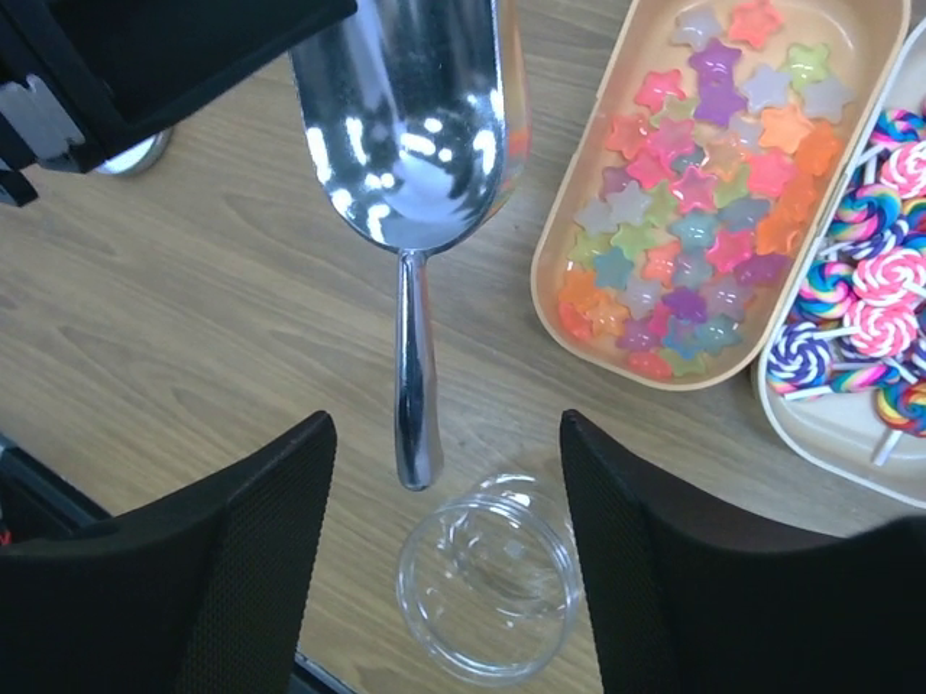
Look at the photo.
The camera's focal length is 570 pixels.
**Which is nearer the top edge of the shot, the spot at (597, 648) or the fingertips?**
the fingertips

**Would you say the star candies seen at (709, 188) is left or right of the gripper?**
right

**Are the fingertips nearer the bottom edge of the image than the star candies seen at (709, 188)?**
yes

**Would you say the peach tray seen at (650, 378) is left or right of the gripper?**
right

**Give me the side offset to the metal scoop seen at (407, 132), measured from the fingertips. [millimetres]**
8 millimetres left

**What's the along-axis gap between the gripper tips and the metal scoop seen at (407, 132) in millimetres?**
roughly 50 millimetres

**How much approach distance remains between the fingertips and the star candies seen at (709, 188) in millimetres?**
roughly 141 millimetres

